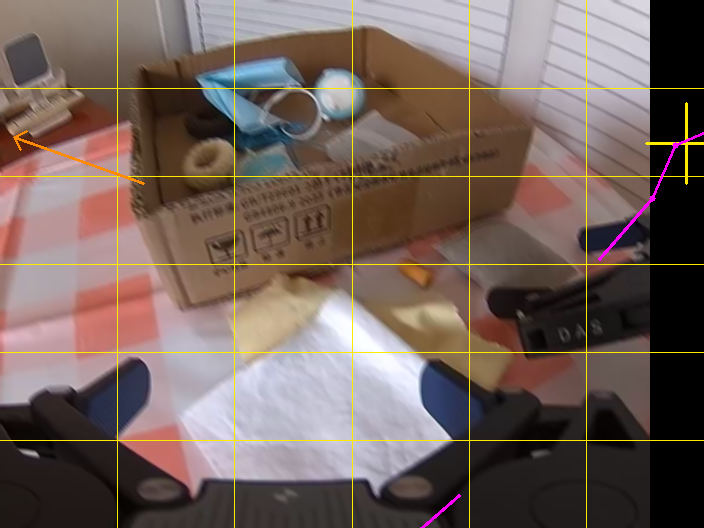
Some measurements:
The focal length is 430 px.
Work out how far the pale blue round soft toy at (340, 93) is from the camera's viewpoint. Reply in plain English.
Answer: Estimated at 0.342 m.
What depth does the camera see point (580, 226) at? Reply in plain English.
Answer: The camera is 0.299 m from point (580, 226).
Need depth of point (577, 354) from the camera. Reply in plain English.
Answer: Estimated at 0.225 m.
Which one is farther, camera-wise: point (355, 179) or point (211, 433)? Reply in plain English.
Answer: Point (355, 179) lies farther out.
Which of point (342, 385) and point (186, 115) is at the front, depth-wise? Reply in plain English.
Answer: Point (342, 385), I think.
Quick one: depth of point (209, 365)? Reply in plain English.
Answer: Roughly 0.225 m from the viewpoint.
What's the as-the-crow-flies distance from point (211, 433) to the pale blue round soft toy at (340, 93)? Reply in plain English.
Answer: The distance is about 0.281 m.
